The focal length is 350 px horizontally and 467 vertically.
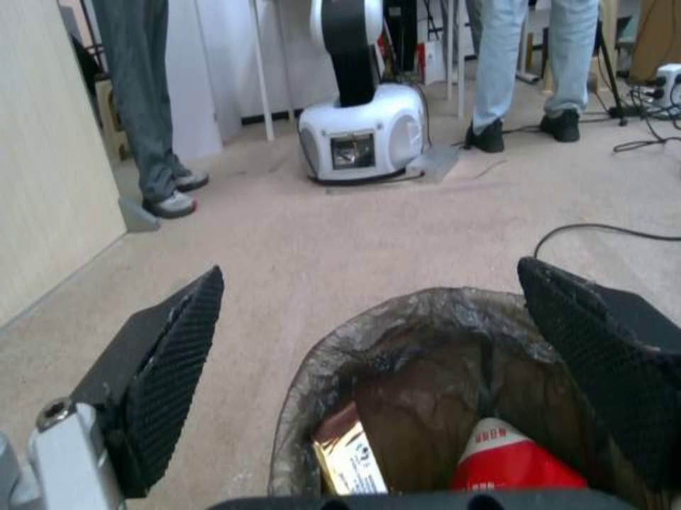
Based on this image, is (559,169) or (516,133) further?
(516,133)

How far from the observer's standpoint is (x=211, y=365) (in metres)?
0.636

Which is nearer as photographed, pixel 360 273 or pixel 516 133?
pixel 360 273

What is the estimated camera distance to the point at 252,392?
581 mm

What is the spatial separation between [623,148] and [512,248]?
796 mm

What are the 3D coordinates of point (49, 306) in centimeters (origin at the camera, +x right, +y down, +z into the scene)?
(-72.3, 8.8, 85.4)

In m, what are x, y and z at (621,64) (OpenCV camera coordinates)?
(1.540, -0.802, 1.864)

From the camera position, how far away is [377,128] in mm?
1199

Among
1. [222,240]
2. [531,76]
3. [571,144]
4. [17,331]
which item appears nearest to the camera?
[17,331]

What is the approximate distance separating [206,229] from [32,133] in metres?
0.449

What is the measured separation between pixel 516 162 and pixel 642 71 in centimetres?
115.9

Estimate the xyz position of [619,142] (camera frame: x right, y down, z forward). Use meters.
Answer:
(1.065, -0.335, 1.296)

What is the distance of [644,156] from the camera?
1168 mm

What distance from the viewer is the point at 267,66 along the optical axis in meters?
2.207

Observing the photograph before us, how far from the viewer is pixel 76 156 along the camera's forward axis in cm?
95.1

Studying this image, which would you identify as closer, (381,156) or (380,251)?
(380,251)

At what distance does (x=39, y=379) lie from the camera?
2.157ft

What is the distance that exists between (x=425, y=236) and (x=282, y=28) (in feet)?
5.530

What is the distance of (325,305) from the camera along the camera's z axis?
2.414 feet

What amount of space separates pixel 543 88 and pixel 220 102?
185.4cm

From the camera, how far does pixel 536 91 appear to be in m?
2.014

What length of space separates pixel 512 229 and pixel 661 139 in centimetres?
89.4

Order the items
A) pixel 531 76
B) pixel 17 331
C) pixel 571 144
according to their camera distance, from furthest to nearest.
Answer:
1. pixel 531 76
2. pixel 571 144
3. pixel 17 331
